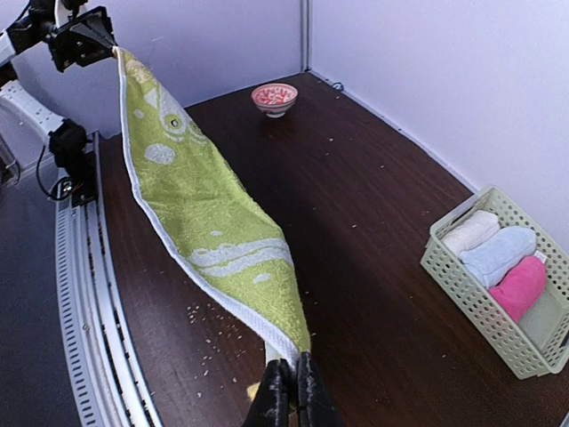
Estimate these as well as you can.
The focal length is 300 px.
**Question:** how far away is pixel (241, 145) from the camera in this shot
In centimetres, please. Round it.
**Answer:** roughly 67 centimetres

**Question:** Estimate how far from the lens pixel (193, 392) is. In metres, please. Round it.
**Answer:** roughly 0.34 metres

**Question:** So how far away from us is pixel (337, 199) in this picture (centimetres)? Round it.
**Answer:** roughly 55 centimetres

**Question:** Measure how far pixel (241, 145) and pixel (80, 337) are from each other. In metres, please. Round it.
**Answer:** roughly 0.51 metres

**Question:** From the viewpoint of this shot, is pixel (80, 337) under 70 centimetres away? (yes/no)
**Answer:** yes

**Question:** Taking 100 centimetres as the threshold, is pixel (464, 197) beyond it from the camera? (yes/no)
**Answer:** no

